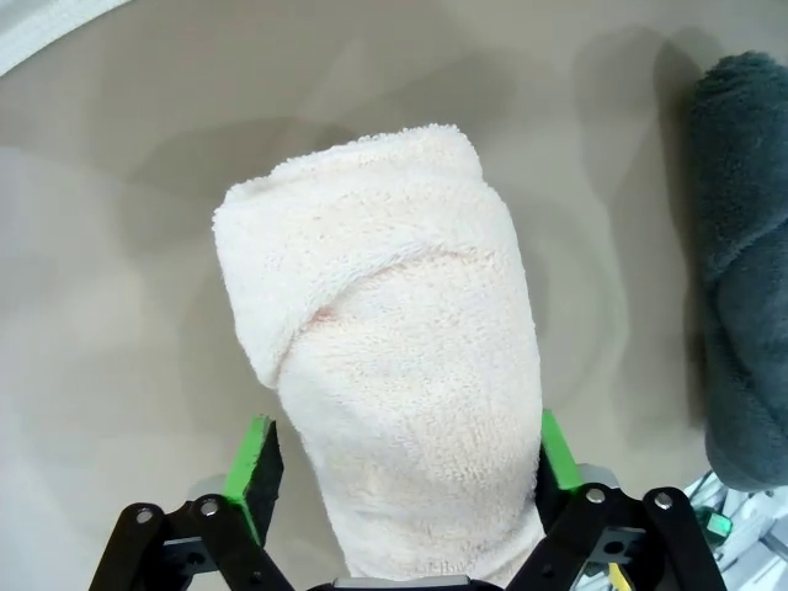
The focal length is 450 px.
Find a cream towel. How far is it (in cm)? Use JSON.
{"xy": [371, 255], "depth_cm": 9.5}
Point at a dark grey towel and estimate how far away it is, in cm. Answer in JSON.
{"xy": [740, 104], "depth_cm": 12.6}
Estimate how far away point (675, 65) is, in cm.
16.7
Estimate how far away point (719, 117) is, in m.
0.135
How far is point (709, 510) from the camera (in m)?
0.446
